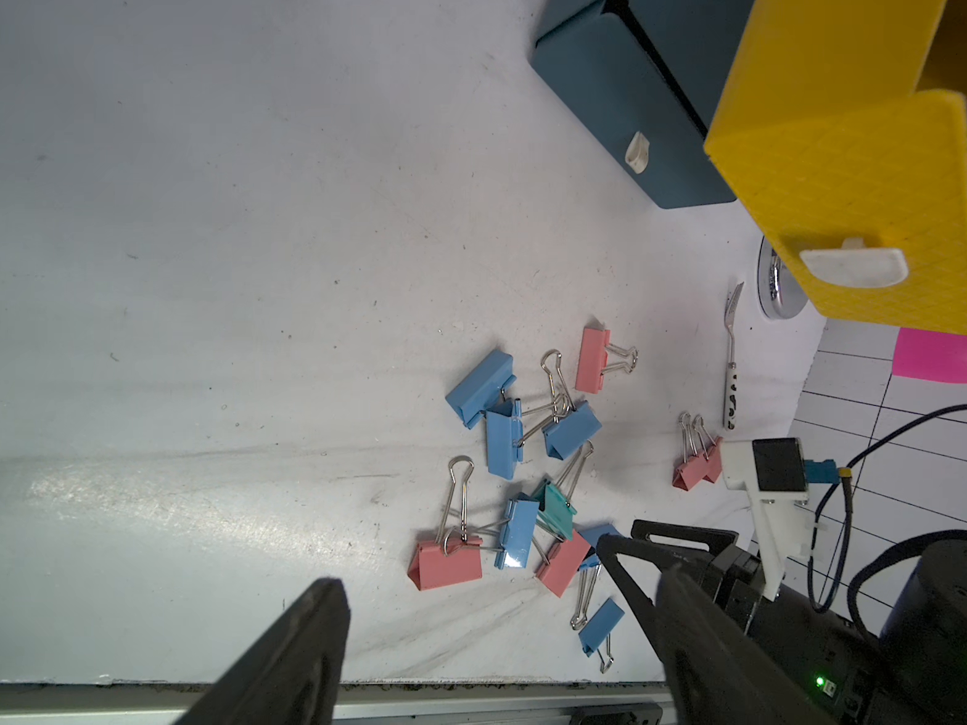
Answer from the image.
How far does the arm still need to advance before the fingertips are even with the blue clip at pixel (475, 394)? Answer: Measured along the approach axis, the fingertips are short of the blue clip at pixel (475, 394) by 6.9 inches.
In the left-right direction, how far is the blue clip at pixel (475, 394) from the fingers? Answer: Compared with the fingertips, the blue clip at pixel (475, 394) sits off to the side by 0.3 inches to the left.
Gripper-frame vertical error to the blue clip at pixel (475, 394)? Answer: In the gripper frame, the vertical correction needed to align with the blue clip at pixel (475, 394) is 2.3 inches down.
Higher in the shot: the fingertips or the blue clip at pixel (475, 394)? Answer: In the shot, the blue clip at pixel (475, 394) appears higher than the fingertips.
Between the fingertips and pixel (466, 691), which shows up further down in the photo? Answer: In the photo, pixel (466, 691) appears further down.
